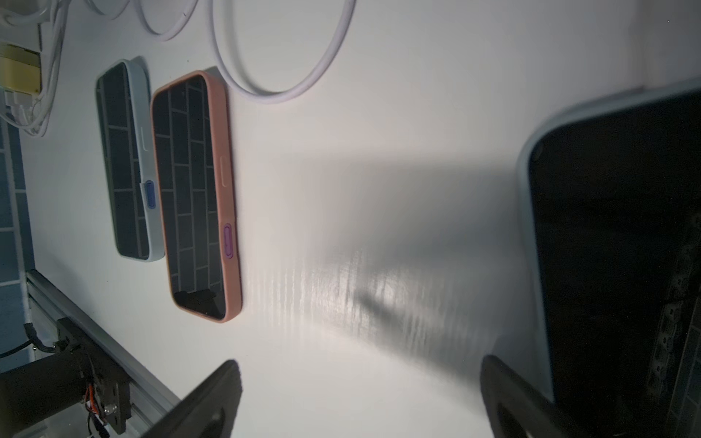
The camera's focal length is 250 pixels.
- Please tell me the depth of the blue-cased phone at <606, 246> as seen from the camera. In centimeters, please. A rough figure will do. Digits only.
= 7
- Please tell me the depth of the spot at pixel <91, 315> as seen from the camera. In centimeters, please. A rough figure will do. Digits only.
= 32
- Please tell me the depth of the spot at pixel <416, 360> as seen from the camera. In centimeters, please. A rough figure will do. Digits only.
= 11
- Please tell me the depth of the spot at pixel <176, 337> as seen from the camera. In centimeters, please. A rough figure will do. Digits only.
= 22
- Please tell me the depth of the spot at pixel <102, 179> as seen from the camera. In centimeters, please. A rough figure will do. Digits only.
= 26
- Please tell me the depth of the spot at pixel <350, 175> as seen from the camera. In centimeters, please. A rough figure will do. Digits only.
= 12
